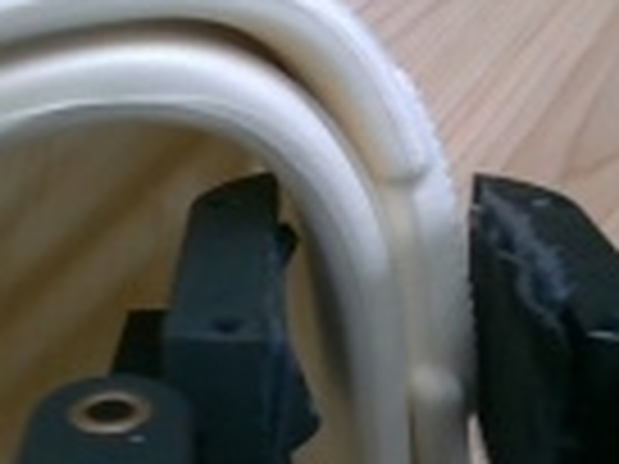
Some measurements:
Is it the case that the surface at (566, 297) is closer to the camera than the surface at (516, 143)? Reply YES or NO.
YES.
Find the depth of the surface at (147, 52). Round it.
0.09 meters.
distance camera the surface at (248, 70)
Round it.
0.09 meters.
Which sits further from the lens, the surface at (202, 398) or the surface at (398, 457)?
The surface at (398, 457).
